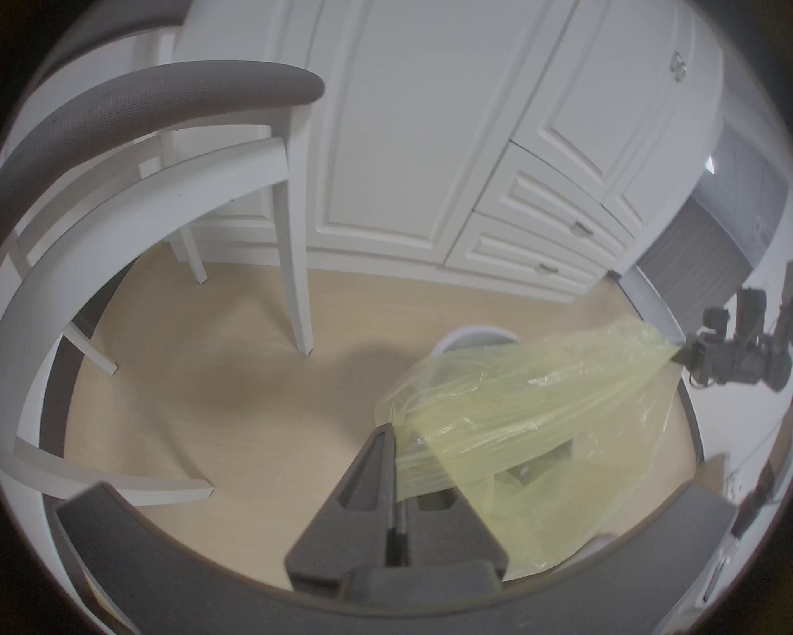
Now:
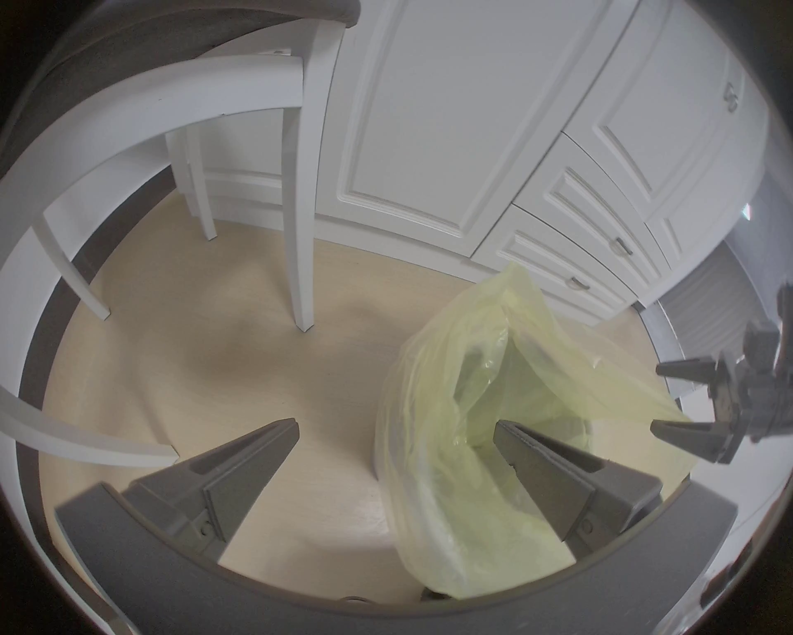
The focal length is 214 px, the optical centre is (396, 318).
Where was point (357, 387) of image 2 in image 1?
[362, 395]
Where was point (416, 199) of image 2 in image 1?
[387, 221]
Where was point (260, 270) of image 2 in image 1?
[256, 305]
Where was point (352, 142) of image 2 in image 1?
[322, 179]
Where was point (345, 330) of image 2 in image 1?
[342, 348]
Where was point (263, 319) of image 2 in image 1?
[268, 350]
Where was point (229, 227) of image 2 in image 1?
[218, 268]
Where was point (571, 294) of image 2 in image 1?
[542, 278]
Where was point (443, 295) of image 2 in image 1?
[424, 301]
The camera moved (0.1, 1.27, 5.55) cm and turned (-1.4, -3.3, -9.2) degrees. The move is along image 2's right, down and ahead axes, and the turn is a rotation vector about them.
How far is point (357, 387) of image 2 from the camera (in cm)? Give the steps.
Match in image 1: (362, 395)
Lens distortion: small
With the camera's turn undone = (362, 395) rotated by (1.4, 3.3, 9.2) degrees = (363, 383)
Disparity in x = 363 - 357 = 6 px, too small to triangulate
Depth by eye: about 36.5 cm
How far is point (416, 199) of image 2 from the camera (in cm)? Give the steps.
Match in image 1: (387, 221)
Lens distortion: too large to triangulate
Depth by eye: about 41.5 cm
